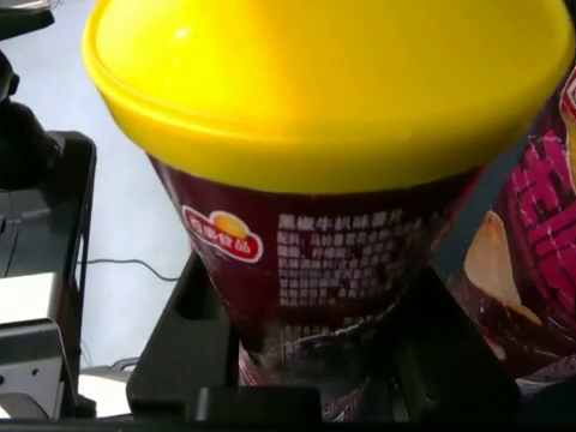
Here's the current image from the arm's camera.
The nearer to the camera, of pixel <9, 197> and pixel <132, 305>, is pixel <9, 197>.
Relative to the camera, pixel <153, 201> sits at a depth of 1.459 metres.
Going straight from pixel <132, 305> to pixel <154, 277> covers 0.112 metres.
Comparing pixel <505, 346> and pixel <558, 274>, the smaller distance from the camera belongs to pixel <558, 274>.
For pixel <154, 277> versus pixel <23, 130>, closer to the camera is pixel <23, 130>.
